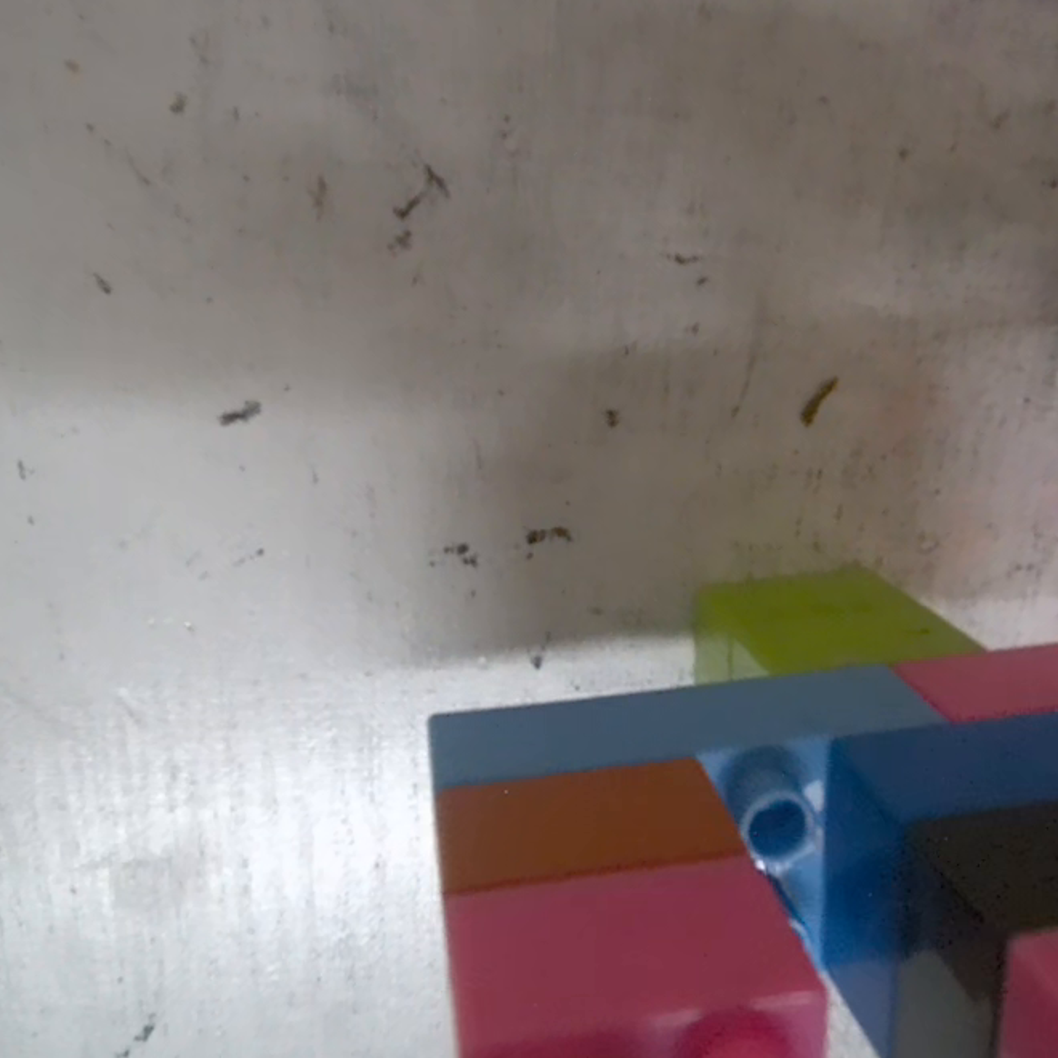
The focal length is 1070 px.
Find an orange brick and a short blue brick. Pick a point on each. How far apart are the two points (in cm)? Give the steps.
Orange brick: at (624, 815), depth: about 11.5 cm
Short blue brick: at (914, 775), depth: about 11.7 cm
Gap across the image: about 3.2 cm
Depth gap = 11.7 - 11.5 = 0.2 cm
Straight-line distance = sqrt(gap across the image^2 + depth gap^2) = sqrt(3.2^2 + 0.2^2) = 3.2 cm
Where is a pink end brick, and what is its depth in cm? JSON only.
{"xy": [635, 989], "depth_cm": 9.1}
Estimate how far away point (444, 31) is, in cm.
15.0
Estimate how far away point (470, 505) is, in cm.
17.1
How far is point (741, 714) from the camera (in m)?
0.134
